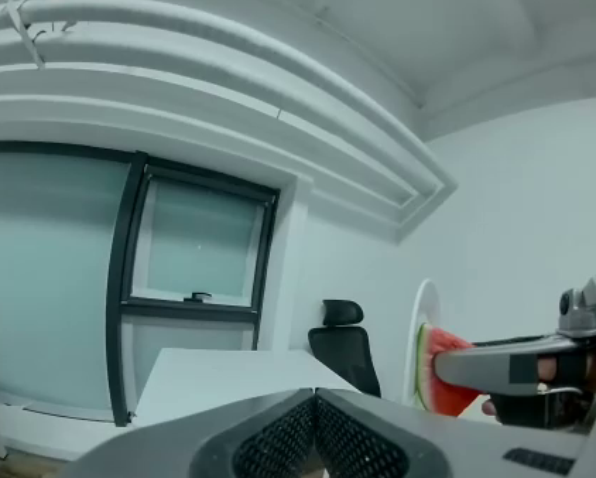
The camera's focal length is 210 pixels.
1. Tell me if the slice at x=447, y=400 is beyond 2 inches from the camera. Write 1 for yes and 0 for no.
1
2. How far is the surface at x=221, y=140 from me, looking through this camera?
roughly 111.4 centimetres
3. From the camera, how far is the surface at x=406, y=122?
roughly 181.2 centimetres
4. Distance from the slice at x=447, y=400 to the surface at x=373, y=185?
roughly 171.1 centimetres
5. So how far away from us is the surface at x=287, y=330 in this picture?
roughly 113.8 centimetres
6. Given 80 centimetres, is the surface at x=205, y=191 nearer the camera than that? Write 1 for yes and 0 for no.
0
